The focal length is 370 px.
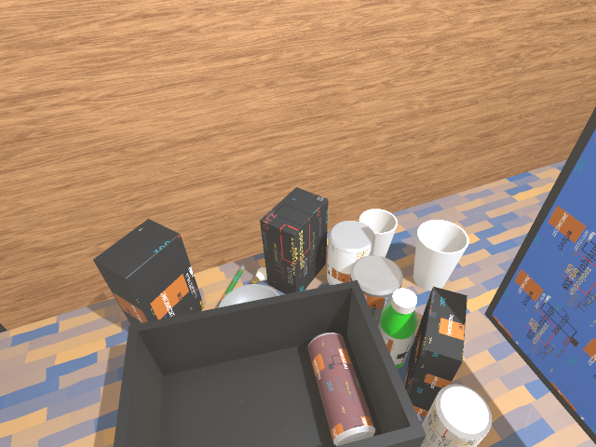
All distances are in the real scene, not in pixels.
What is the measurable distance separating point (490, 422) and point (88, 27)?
2.563ft

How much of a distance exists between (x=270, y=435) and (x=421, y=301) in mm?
317

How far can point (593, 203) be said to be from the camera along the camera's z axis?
1.041 feet

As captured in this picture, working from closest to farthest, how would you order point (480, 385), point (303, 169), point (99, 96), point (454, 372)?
point (454, 372) → point (480, 385) → point (99, 96) → point (303, 169)

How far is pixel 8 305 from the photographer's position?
34.75 inches

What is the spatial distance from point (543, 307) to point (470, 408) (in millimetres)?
133

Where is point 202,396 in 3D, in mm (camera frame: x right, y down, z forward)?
(-132, 239, 512)

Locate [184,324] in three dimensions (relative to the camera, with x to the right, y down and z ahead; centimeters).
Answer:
(-14.3, 12.8, 47.0)

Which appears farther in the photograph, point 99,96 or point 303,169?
point 303,169

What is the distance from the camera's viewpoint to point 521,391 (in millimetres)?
509

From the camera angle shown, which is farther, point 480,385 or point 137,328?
point 480,385

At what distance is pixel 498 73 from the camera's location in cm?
101.7

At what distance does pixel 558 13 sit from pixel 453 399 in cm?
107.2

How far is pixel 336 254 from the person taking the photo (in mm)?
583

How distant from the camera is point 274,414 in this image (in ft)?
1.614

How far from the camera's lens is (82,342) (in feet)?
1.912

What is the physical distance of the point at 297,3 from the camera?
0.710 m
